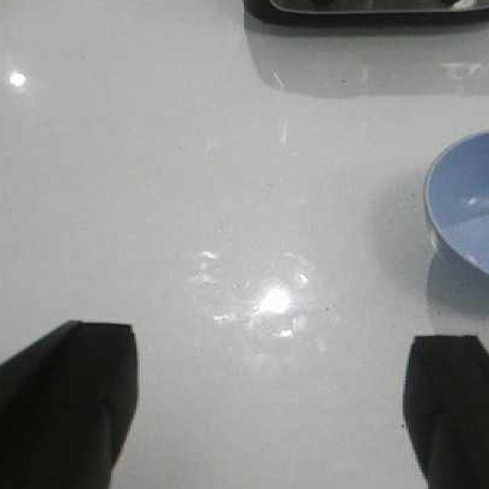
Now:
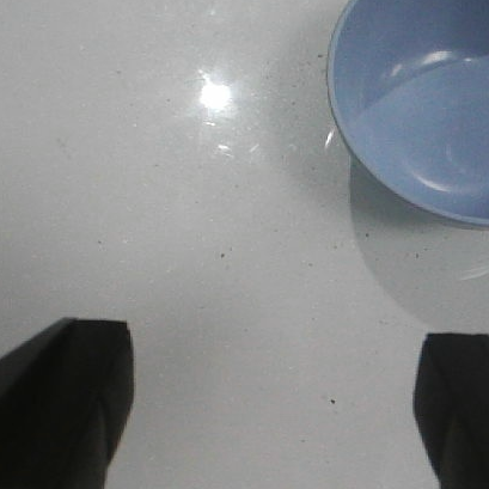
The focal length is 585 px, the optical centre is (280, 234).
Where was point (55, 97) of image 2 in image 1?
[222, 193]
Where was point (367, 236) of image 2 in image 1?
[439, 313]
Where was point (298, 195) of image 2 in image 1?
[388, 279]
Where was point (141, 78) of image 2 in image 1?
[284, 190]
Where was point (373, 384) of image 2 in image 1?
hidden
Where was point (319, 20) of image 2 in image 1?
[414, 174]
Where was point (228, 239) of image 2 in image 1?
[333, 300]
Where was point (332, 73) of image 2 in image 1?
[428, 188]
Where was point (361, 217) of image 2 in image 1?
[435, 300]
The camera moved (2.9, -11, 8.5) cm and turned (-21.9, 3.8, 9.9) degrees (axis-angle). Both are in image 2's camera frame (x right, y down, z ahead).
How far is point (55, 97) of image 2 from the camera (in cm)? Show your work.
In image 1: (222, 193)
Lens distortion: small
Without the rotation = (222, 193) rotated by (21.9, -3.8, -9.9) degrees = (146, -34)
Shift in y = -34 - 97 = -131 px
Pixels from centre = -34 - 234 = -268 px
Depth = (focal length * move down - pixels from centre * move ahead) / shift = (585 * (-11) - (-268) * 8.5) / (-131) = (-6435 - (-2278)) / (-131) = -4157 / (-131) = 31.7 cm
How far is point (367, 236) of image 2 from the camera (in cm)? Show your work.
In image 1: (439, 313)
Lens distortion: small
Without the rotation = (439, 313) rotated by (21.9, -3.8, -9.9) degrees = (394, 61)
Shift in y = 61 - 236 = -175 px
Pixels from centre = 61 - 234 = -173 px
Depth = (focal length * move down - pixels from centre * move ahead) / shift = (585 * (-11) - (-173) * 8.5) / (-175) = (-6435 - (-1470.5)) / (-175) = -4964.5 / (-175) = 28.4 cm
